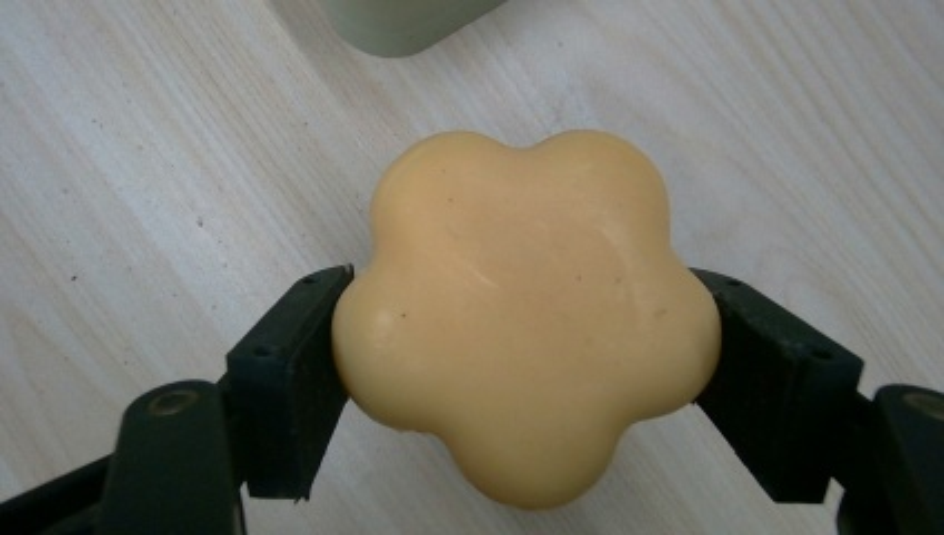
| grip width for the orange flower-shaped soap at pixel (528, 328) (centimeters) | 5.7 |
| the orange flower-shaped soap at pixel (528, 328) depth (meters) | 0.069 |
